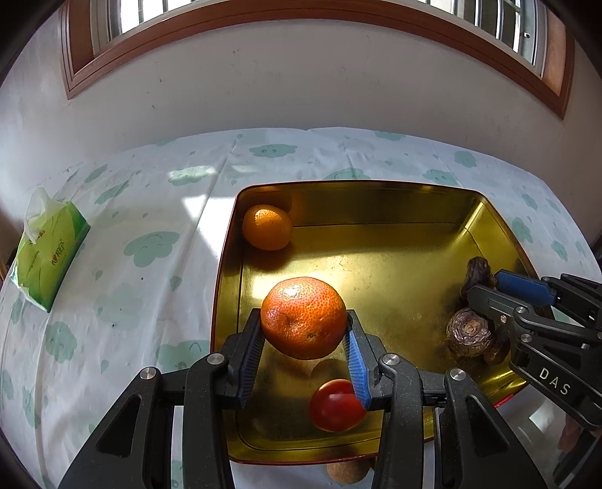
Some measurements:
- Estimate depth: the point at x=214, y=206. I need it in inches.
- 9.1 inches
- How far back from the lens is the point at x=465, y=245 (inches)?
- 7.8 inches
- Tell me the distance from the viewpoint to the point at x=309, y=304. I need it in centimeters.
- 9.8 centimeters
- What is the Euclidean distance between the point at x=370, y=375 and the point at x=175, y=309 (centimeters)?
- 14.9 centimeters
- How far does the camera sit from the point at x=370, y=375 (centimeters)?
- 6.9 centimeters
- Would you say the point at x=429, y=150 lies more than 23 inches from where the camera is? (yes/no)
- no
